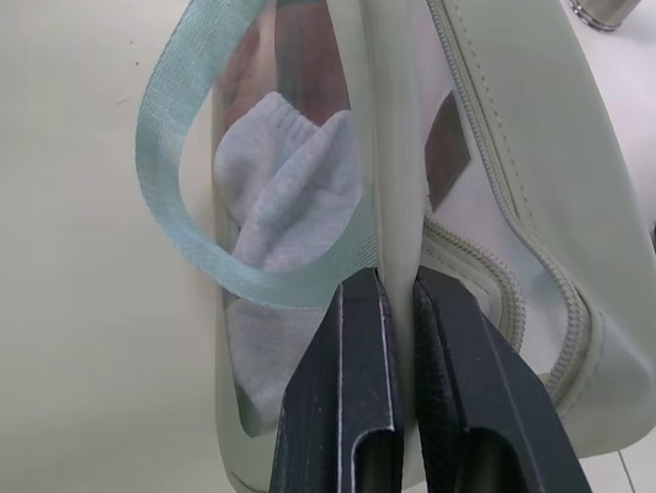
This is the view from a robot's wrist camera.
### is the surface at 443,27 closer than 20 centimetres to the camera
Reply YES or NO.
YES

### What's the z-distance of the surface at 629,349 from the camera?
9.2 centimetres.

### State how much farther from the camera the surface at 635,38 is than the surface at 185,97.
by 31.3 centimetres

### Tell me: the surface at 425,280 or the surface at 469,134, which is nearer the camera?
That's the surface at 425,280.

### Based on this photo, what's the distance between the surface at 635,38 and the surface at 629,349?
Around 51.6 centimetres.

